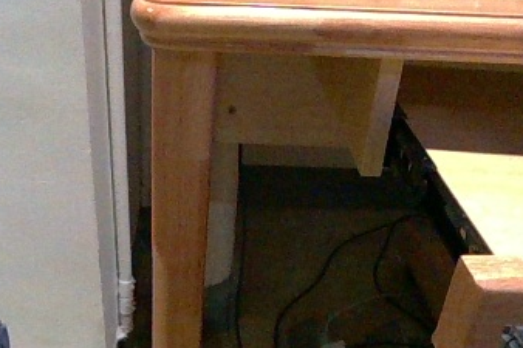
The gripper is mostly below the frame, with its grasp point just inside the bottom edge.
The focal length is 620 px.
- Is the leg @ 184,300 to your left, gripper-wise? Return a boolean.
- True
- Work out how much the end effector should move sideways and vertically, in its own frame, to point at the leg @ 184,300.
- Left 1.7 cm and down 21.1 cm.
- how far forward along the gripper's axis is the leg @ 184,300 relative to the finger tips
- 28.2 cm.
